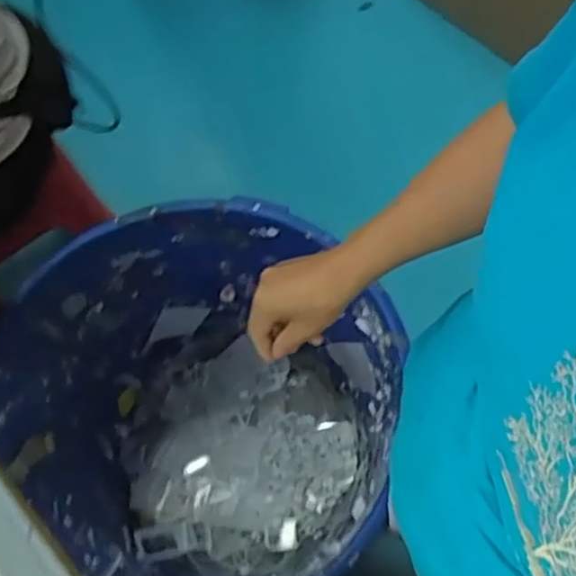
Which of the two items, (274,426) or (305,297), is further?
(274,426)

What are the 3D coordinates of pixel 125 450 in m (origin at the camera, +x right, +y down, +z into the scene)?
(-0.281, 0.283, 1.157)

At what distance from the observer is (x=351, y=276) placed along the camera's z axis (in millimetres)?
527

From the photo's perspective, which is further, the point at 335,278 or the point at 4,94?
the point at 4,94

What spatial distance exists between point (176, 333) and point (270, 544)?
0.39 m

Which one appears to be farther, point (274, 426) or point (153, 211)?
point (274, 426)

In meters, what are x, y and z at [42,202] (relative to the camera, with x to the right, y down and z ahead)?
(-0.378, -0.131, 1.048)

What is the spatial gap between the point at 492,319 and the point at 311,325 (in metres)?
0.26

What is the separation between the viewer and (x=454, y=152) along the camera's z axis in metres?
0.48

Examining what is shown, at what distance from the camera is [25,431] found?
87.1 centimetres

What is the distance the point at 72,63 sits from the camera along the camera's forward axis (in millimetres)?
1003

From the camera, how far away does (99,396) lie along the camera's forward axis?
1107mm

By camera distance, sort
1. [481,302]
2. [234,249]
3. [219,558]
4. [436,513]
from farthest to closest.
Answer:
[219,558] > [234,249] > [436,513] > [481,302]

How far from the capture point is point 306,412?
1157 mm

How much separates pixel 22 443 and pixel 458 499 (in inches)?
25.07

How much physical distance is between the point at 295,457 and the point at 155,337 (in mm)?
318

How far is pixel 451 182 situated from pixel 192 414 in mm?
863

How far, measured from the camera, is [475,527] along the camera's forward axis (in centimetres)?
39.6

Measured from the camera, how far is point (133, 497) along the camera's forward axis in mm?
1137

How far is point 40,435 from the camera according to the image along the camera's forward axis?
2.930ft

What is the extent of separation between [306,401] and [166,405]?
27.0 cm

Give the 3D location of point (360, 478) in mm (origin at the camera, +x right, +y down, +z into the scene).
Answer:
(127, 331, 1130)

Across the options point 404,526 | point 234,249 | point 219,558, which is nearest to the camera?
point 404,526
